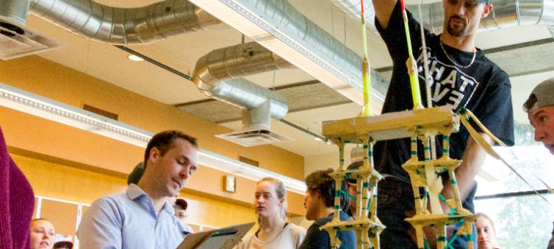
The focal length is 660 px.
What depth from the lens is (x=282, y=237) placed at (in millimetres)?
3514

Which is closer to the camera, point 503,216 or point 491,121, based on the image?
point 491,121

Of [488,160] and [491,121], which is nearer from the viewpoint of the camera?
[491,121]

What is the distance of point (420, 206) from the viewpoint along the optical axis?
93 centimetres

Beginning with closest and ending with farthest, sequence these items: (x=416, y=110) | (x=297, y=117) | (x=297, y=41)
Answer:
(x=416, y=110) → (x=297, y=41) → (x=297, y=117)

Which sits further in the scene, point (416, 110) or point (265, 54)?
point (265, 54)

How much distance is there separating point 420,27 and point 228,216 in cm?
844

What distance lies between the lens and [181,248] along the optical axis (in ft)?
7.19

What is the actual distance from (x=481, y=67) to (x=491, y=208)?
9015 millimetres

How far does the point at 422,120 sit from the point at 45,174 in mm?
7185

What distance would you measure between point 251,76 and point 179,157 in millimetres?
5368

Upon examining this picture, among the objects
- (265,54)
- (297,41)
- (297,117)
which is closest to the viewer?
(297,41)

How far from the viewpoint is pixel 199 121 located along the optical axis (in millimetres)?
9471

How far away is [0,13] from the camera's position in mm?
4222

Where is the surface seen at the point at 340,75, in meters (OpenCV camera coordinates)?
(0.55, -0.42, 5.71)

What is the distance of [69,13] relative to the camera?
5281 mm

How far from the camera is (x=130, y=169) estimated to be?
837 cm

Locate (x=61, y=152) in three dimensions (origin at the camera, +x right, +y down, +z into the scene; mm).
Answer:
(-2330, 295, 7522)

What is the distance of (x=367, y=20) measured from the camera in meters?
5.13

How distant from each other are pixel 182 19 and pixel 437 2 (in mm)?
2114

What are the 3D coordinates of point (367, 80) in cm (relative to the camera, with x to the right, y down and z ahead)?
(15, -7, 106)

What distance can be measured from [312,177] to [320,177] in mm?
46

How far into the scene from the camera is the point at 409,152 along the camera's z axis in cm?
164
